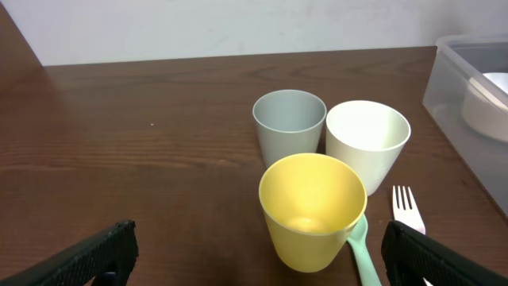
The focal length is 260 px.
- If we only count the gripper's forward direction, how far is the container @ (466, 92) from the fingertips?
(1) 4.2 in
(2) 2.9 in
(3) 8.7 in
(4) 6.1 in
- (3)
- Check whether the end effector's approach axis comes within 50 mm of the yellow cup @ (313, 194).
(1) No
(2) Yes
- (1)
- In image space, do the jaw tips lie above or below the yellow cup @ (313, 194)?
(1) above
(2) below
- (2)
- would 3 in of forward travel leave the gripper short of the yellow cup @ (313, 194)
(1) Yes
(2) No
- (1)
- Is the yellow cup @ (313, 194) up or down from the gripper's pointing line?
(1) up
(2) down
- (2)
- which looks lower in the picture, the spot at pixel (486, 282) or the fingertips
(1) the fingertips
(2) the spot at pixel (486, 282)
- (2)
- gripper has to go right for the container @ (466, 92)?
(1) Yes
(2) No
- (1)
